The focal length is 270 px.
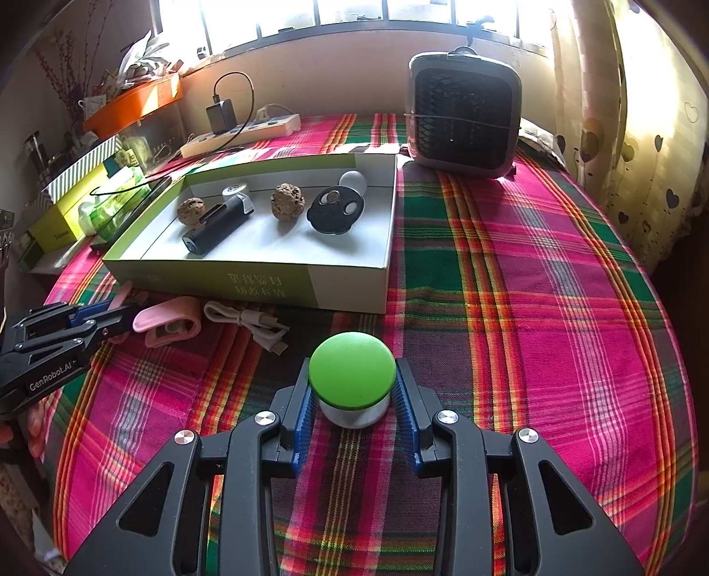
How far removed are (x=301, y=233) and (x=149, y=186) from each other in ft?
1.216

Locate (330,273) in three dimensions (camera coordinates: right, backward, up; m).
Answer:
(-0.011, -0.130, 0.012)

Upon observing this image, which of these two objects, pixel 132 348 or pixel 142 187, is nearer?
pixel 132 348

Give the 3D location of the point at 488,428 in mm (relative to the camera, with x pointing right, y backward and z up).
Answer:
(63, -105, -61)

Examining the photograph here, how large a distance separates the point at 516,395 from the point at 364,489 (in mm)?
85

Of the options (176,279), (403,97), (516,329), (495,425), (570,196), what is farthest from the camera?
(403,97)

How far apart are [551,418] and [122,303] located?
0.282m

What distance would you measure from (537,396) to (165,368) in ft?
0.697

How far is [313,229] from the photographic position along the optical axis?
0.673 ft

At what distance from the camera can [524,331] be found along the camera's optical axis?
13.4 centimetres

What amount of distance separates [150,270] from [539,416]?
0.836 ft

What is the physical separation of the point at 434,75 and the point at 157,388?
1.081ft

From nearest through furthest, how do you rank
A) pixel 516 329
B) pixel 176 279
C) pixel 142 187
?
pixel 516 329 < pixel 176 279 < pixel 142 187

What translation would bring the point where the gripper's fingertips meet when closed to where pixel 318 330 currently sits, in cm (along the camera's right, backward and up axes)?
(-1.9, -1.9, 1.8)

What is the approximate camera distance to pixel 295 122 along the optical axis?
413 mm

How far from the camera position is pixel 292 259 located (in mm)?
185

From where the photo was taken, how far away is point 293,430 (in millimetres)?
72

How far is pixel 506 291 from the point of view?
0.153 m

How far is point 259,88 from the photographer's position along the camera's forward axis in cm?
45.9

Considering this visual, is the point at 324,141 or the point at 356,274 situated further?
the point at 324,141

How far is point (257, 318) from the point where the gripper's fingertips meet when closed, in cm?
5.7

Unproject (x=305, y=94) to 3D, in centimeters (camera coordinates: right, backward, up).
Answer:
(-10.3, -46.8, 44.2)

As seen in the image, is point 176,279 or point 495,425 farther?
point 176,279

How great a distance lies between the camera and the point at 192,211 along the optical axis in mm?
221

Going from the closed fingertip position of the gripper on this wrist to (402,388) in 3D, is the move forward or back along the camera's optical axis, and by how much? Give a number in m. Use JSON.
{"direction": "back", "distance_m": 0.033}

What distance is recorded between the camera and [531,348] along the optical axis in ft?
0.416

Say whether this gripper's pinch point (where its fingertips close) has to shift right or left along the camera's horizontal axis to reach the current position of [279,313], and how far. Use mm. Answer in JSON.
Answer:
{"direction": "left", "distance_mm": 44}
